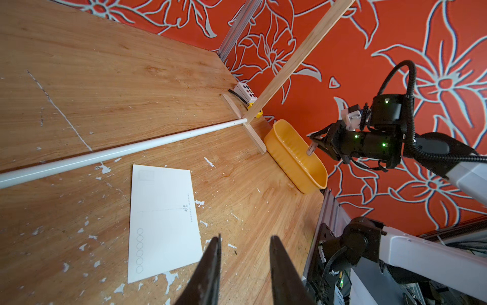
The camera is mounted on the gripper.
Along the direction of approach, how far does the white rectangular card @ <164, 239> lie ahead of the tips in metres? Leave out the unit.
0.094
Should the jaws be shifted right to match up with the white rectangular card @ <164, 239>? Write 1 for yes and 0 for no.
0
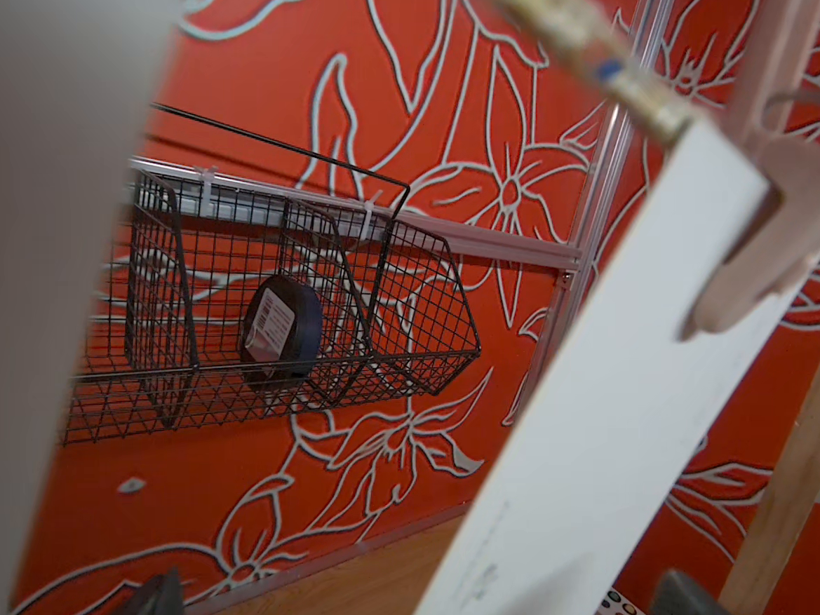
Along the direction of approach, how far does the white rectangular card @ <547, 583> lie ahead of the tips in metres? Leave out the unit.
0.021
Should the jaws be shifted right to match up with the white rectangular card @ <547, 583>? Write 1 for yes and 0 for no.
1
